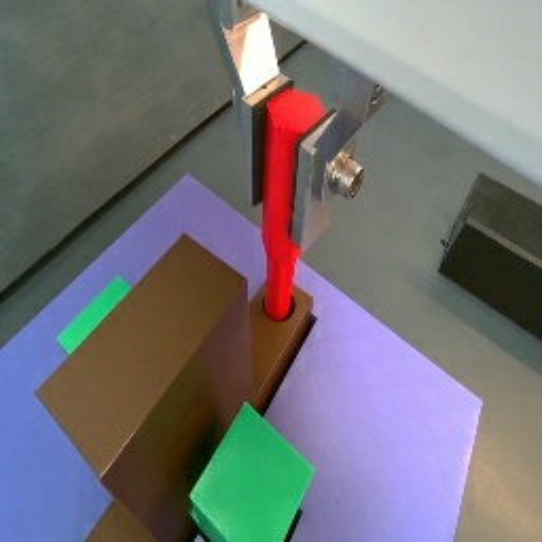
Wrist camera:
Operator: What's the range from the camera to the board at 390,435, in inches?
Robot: roughly 6.8 in
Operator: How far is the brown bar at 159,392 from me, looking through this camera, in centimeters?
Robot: roughly 8.9 cm
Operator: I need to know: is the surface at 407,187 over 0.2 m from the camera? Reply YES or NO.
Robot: YES
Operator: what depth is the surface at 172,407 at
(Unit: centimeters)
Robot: roughly 9.6 cm
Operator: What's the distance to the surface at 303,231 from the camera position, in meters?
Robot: roughly 0.133 m
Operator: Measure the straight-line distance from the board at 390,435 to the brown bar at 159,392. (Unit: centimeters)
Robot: roughly 13.2 cm
